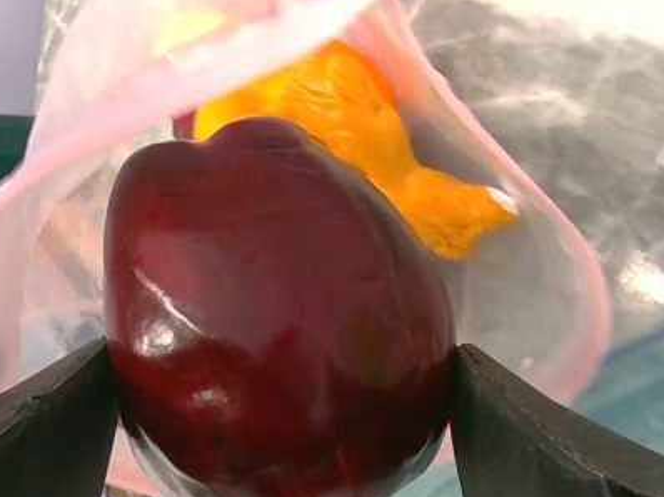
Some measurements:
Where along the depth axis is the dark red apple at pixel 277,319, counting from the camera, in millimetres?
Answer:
108 millimetres
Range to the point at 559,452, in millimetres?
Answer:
83 millimetres
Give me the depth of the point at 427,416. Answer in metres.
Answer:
0.12 metres
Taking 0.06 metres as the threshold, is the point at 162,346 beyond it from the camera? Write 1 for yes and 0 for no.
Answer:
1
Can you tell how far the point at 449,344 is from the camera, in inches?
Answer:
5 inches
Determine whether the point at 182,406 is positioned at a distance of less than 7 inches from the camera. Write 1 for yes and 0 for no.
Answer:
1
